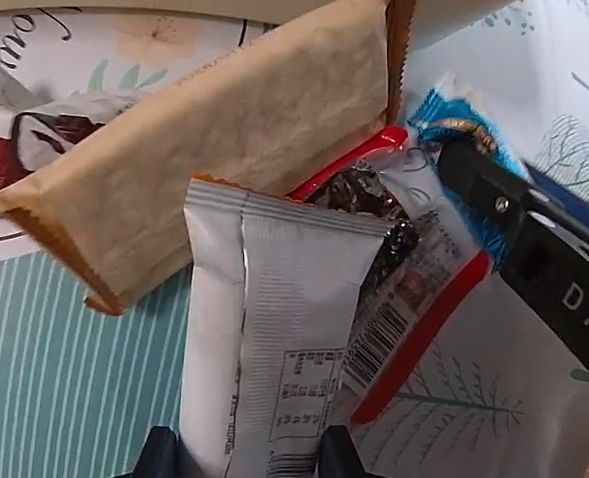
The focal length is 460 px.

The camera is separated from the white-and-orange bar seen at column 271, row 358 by 3.8 in.
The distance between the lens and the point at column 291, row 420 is 4.0 in.
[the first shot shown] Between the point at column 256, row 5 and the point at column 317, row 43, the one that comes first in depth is the point at column 317, row 43.
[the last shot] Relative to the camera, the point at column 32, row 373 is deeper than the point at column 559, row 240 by 1.4 in.
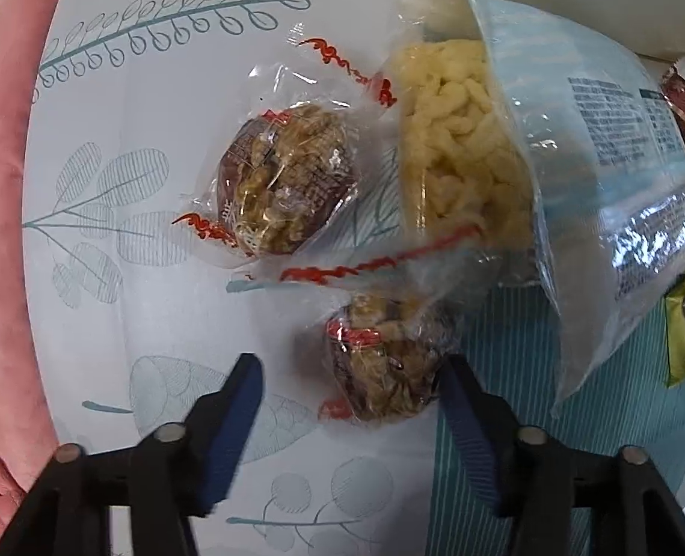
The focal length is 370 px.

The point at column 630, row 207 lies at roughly 3.7 in from the camera.
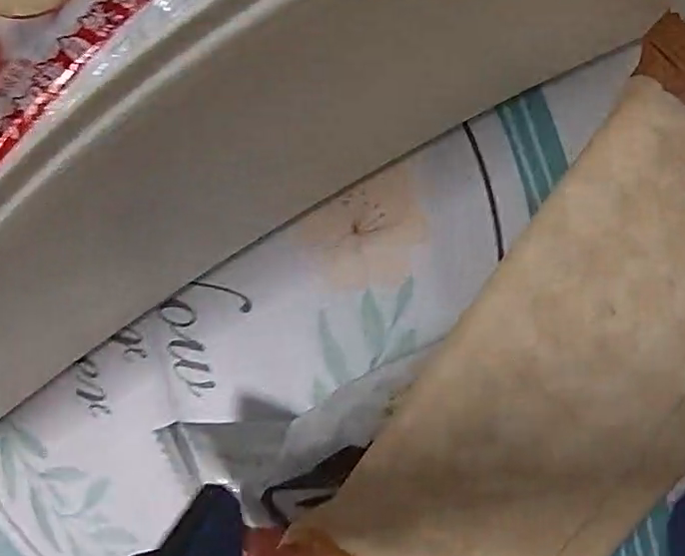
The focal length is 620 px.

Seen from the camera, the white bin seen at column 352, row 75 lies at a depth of 2.9 in.
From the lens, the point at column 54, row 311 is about 4.0 in away.
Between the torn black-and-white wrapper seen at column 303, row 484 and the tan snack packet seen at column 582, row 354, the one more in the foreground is the tan snack packet.
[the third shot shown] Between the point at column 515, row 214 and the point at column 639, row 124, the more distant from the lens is the point at column 515, row 214.
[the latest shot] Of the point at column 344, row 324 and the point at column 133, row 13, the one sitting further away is the point at column 344, row 324.
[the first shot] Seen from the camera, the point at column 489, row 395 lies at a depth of 7.0 in.
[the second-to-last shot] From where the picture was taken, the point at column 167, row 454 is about 2.6 in away.
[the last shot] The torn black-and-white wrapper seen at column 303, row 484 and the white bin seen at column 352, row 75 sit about 3.3 in from each other.
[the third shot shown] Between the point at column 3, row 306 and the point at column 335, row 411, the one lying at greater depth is the point at column 335, row 411.
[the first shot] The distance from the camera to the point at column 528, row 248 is 3.8 in.
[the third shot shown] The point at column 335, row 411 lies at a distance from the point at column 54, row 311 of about 2.5 in.
